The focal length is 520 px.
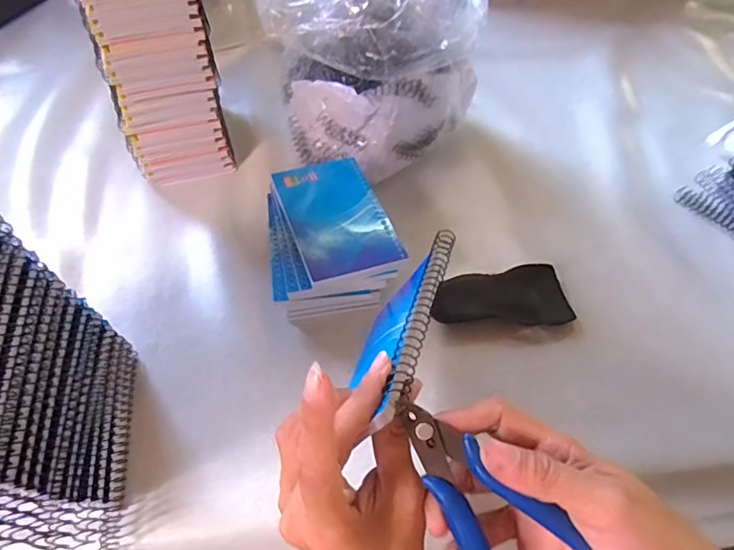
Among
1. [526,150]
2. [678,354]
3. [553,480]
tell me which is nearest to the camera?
[553,480]

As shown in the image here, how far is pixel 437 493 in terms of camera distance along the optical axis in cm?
23.9

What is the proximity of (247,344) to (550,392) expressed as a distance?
0.249 meters

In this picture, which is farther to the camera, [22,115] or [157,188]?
[22,115]

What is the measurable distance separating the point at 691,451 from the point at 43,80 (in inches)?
31.34

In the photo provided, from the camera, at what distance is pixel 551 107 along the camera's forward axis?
0.641 meters

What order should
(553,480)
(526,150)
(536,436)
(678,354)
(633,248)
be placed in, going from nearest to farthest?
(553,480)
(536,436)
(678,354)
(633,248)
(526,150)

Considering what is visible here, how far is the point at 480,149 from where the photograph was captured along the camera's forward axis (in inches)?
23.14

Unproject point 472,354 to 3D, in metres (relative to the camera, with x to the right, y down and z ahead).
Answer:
(0.087, 0.066, 0.431)

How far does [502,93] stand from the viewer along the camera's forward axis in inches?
25.88

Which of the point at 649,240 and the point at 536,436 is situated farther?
the point at 649,240

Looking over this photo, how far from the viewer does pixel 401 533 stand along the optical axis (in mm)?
244

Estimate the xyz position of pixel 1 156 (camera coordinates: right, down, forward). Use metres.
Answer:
(-0.410, -0.132, 0.566)

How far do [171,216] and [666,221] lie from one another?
494mm

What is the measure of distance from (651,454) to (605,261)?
0.178m

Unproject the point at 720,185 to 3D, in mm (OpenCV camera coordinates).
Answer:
(356, -90, 544)

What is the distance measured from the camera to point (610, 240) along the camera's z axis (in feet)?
1.669

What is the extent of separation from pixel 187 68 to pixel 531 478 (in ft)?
1.414

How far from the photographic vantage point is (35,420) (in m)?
0.268

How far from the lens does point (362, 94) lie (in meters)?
0.475

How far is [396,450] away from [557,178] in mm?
411

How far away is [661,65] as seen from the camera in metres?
0.705

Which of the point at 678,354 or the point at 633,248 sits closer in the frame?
the point at 678,354
